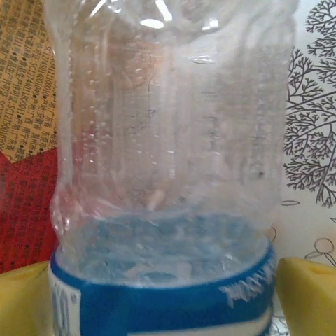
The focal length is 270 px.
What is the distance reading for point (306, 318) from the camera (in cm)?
7.5

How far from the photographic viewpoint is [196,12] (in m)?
0.127

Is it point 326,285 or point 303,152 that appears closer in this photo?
point 326,285

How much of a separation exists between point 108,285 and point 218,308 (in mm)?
28

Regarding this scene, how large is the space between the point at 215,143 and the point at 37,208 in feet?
0.242

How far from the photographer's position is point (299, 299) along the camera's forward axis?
7.8 cm

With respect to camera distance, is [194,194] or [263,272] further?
[194,194]

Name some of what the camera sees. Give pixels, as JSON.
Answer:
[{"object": "blue band", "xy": [164, 308]}]

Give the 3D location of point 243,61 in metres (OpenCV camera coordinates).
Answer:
(0.033, -0.046, 0.119)

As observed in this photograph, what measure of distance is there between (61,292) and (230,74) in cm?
10.4

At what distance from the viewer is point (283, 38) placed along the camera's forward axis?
0.115 meters

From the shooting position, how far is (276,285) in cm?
9.5

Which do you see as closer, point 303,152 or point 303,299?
point 303,299

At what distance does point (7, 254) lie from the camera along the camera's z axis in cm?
8.5

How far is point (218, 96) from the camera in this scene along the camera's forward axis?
12.0 centimetres

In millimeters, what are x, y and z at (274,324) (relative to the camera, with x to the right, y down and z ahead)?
(40, 60, 103)

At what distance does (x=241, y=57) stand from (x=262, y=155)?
4.4cm

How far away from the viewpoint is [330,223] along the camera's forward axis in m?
0.102
